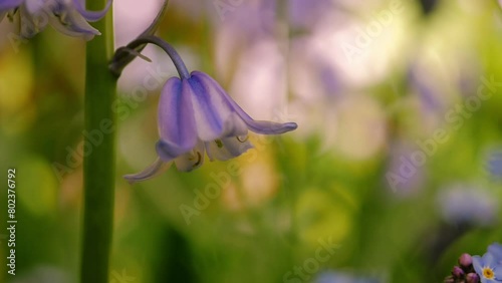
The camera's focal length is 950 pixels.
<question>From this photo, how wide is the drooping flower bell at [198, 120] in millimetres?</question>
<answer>21 millimeters</answer>
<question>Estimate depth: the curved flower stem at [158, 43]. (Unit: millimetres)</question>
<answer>124 millimeters</answer>
